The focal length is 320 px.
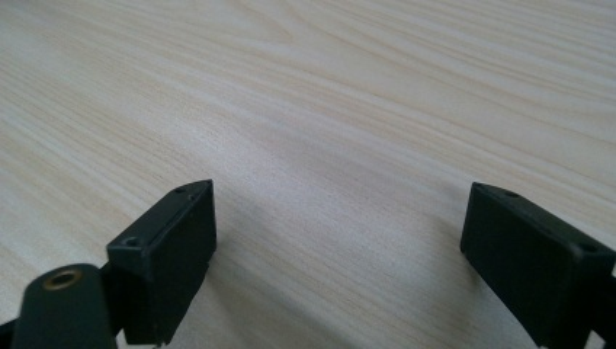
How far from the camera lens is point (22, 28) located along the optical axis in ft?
0.513

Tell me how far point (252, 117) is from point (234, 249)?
2.16 inches

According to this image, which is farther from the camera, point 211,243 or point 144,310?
point 211,243

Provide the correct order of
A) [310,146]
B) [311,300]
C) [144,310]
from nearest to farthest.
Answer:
[144,310] < [311,300] < [310,146]

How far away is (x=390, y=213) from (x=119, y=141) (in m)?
0.108

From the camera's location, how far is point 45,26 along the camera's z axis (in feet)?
0.515

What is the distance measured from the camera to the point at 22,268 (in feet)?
0.336

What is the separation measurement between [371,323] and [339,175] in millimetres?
51

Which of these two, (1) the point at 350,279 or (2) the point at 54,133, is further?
(2) the point at 54,133

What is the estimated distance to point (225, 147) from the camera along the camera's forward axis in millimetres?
124

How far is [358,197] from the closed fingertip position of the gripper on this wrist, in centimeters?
1.0

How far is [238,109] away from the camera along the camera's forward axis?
132mm

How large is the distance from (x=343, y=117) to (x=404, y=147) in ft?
0.090

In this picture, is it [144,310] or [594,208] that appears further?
[594,208]

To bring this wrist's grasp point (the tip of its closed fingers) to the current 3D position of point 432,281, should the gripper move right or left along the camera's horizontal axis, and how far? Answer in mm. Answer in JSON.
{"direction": "right", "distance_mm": 31}

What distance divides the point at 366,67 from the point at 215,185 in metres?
0.085

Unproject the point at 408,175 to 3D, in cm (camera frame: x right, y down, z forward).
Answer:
(3.8, 0.0, 11.8)

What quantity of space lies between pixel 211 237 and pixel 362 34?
119 mm

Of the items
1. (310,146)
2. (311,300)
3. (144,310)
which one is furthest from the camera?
(310,146)

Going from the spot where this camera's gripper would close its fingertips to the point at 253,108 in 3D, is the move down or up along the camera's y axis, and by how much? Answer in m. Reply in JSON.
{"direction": "up", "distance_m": 0.034}

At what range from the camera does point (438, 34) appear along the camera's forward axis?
0.504 ft

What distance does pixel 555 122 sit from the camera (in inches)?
5.04

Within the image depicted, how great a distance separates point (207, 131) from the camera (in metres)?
0.127

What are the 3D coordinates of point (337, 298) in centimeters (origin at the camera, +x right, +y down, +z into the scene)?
(0.9, 3.9, 9.8)

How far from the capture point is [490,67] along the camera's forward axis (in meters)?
0.143

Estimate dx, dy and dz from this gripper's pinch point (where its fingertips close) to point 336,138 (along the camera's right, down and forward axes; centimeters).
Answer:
(0.3, -2.1, 1.3)

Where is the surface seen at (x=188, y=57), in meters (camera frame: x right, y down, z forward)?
(-0.056, -0.054, 0.147)
